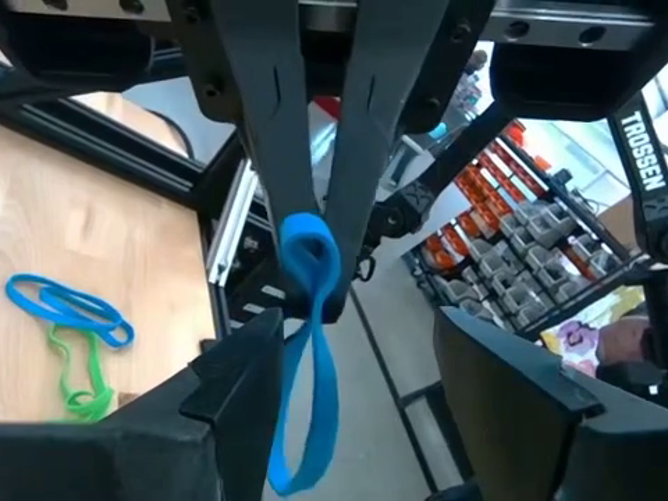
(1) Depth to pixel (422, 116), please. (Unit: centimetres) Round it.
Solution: 13 centimetres
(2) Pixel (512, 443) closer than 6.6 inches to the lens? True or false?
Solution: true
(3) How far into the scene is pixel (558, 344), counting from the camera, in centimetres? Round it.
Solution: 190 centimetres
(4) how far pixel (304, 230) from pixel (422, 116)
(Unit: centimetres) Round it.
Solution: 7 centimetres
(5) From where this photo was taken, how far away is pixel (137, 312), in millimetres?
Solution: 362 millimetres
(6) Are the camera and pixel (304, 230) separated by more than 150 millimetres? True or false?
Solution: false
